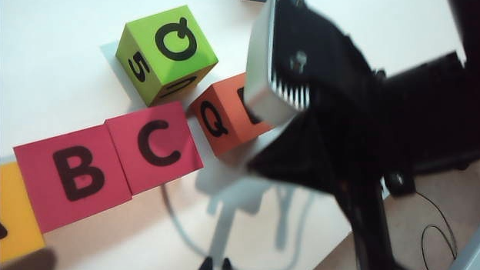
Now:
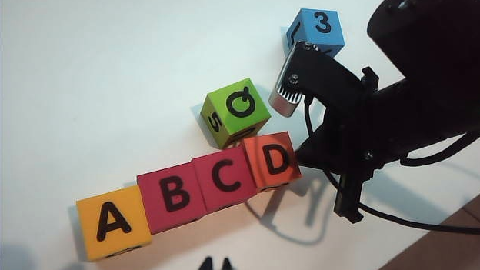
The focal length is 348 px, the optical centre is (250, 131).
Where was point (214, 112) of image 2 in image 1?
[137, 52]
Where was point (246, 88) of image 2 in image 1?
[183, 19]
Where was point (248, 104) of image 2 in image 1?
[187, 42]
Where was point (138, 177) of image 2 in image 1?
[15, 149]
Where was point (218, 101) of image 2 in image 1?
[142, 36]
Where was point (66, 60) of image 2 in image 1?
out of view
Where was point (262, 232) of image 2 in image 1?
[207, 212]
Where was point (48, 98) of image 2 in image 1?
out of view
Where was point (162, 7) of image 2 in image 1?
out of view
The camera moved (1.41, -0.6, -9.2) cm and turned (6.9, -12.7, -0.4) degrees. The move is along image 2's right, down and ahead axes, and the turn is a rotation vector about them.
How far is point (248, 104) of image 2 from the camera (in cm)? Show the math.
Match in image 1: (187, 42)
Lens distortion: small
Without the rotation = (187, 42) rotated by (-6.9, 12.7, 0.4) degrees = (266, 86)
Parallax in x = 266 - 248 = 18 px
Pixels from centre = 266 - 250 = 16 px
Depth = (focal length × move right - pixels from centre × move ahead) / parallax = (348 × 1.41 - 16 × (-9.2)) / 18 = (490.68 - (-147.2)) / 18 = 637.88 / 18 = 35.4 cm
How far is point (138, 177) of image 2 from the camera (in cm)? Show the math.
Match in image 1: (15, 149)
Lens distortion: small
Without the rotation = (15, 149) rotated by (-6.9, 12.7, 0.4) degrees = (112, 186)
Parallax in x = 112 - 138 = -26 px
Pixels from centre = 112 - 250 = -138 px
Depth = (focal length × move right - pixels from centre × move ahead) / parallax = (348 × 1.41 - (-138) × (-9.2)) / (-26) = (490.68 - 1269.6) / (-26) = -778.92 / (-26) = 30.0 cm
